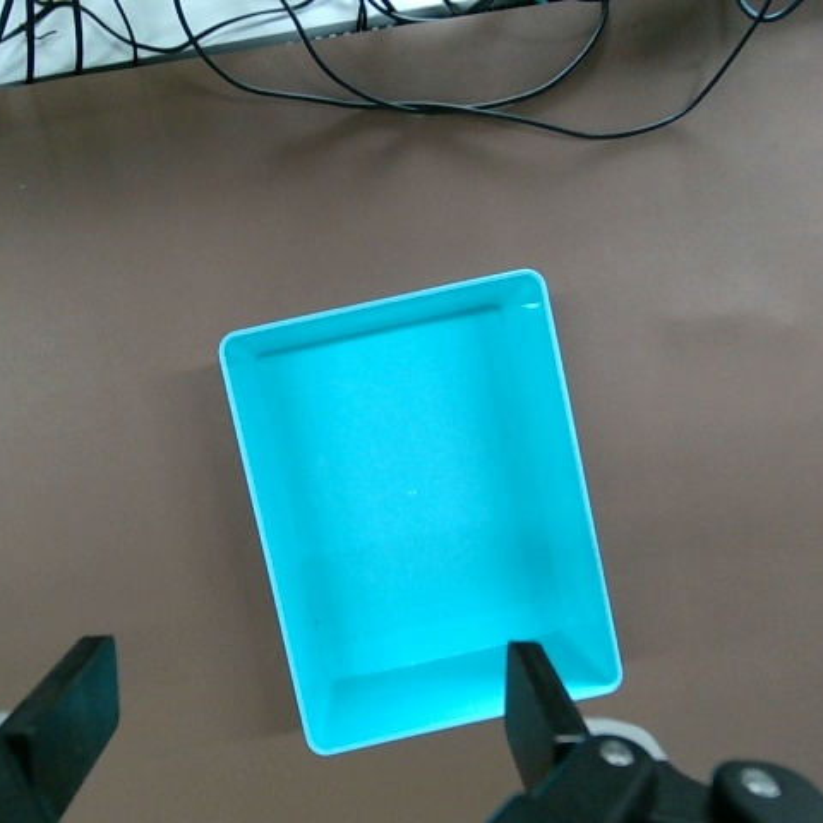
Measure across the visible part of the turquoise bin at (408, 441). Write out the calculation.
Real size: about 24.2 cm
Edges: (262, 547), (584, 477)
Size in pixels = sqrt((584 - 262)^2 + (547 - 477)^2) = 330 px
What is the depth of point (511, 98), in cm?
57.5
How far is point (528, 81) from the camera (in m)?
0.576
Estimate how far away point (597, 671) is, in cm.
51.2
